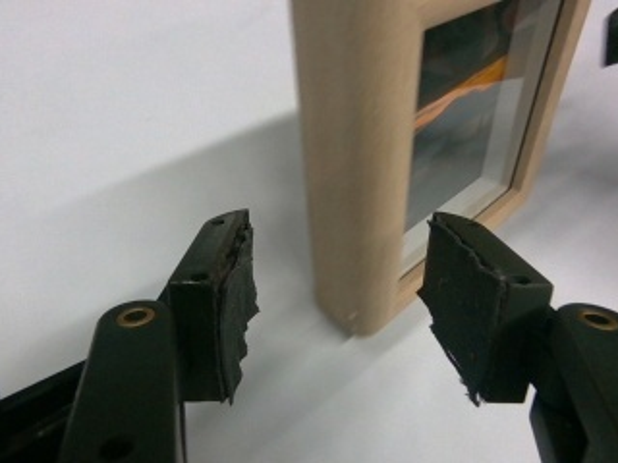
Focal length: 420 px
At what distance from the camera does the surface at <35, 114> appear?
The surface at <35, 114> sits about 19.4 centimeters away.
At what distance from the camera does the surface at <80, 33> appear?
The surface at <80, 33> sits about 23.0 centimeters away.
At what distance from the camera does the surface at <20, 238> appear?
The surface at <20, 238> sits about 16.1 centimeters away.
